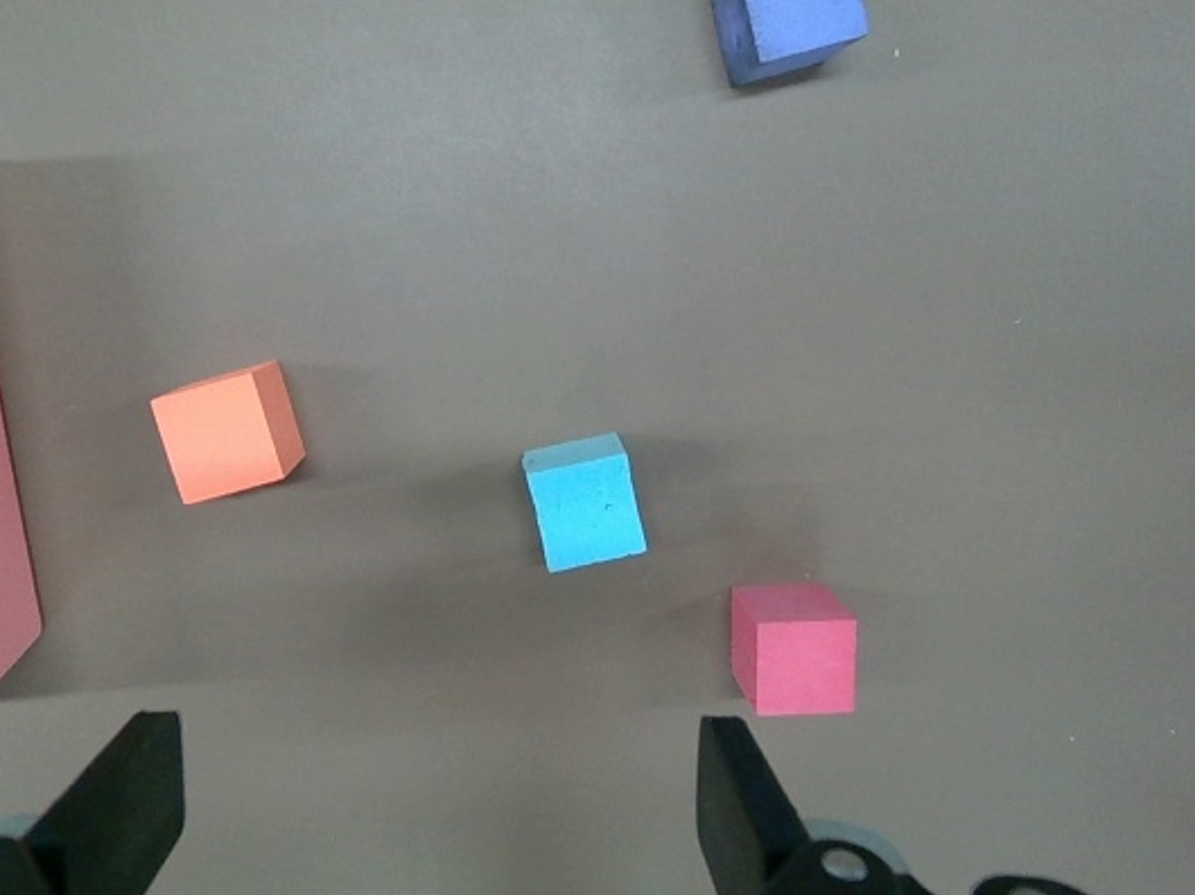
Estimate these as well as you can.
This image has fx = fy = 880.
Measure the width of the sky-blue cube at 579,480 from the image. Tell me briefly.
About 5.6 cm across.
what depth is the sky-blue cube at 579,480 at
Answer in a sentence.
It's 48.9 cm away.
